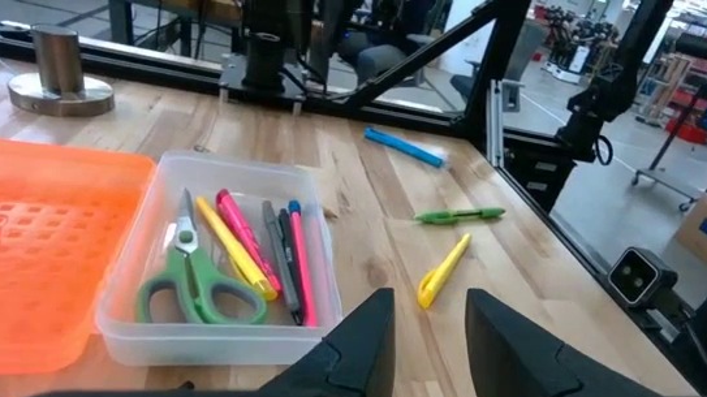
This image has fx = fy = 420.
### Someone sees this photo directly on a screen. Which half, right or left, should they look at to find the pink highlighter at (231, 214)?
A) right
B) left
B

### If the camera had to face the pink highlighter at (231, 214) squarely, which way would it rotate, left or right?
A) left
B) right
A

